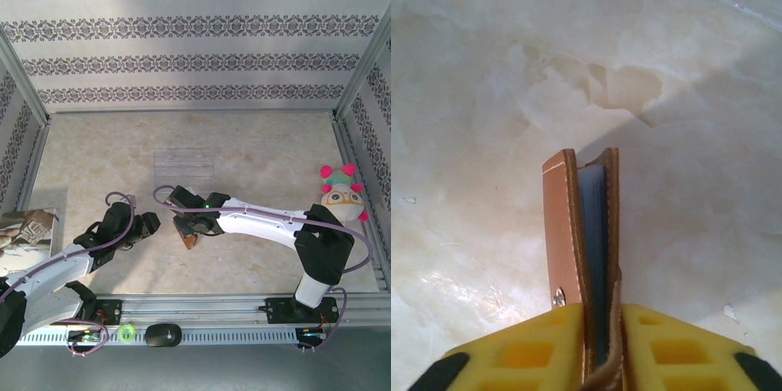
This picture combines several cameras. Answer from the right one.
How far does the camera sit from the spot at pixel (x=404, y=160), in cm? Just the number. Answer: 17.6
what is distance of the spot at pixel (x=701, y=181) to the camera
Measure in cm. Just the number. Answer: 16.4
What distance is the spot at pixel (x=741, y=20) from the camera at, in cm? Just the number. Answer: 16.2
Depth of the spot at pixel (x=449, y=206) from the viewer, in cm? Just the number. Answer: 17.4
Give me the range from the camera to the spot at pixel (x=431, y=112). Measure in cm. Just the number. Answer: 17.5
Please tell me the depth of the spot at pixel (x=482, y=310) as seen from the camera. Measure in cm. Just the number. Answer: 17.2
